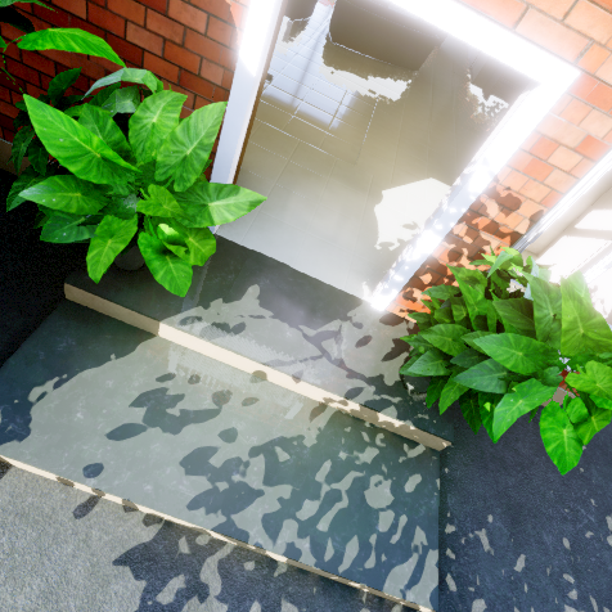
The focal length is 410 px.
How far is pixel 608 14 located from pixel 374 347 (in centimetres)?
253

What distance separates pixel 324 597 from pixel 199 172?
2.54 metres

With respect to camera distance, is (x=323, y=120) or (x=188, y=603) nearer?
(x=188, y=603)

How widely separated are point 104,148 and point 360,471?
256 cm

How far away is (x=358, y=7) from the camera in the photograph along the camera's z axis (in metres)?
6.72

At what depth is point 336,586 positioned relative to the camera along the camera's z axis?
8.78ft

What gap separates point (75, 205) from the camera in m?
1.55

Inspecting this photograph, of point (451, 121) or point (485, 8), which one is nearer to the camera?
point (485, 8)

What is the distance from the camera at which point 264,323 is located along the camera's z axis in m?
3.18

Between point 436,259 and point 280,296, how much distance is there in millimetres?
1278

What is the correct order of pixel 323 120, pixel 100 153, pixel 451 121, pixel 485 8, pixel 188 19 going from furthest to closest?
pixel 451 121
pixel 323 120
pixel 188 19
pixel 485 8
pixel 100 153

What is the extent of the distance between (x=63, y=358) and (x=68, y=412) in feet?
1.20

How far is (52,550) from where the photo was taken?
2.34 m

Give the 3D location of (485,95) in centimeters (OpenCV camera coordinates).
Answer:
(404, -474, 868)

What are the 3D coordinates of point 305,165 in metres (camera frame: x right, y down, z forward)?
(0.00, -1.64, 4.63)

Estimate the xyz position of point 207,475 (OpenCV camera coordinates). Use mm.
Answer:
(-592, 1017, 2646)

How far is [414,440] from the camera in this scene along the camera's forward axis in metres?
3.26

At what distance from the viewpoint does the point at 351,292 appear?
369cm

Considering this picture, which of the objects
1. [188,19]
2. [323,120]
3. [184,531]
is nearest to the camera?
[188,19]

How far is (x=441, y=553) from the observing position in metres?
3.00

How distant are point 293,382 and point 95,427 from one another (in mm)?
1271

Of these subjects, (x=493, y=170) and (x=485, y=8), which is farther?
(x=493, y=170)

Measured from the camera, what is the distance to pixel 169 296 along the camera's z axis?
3.03 meters
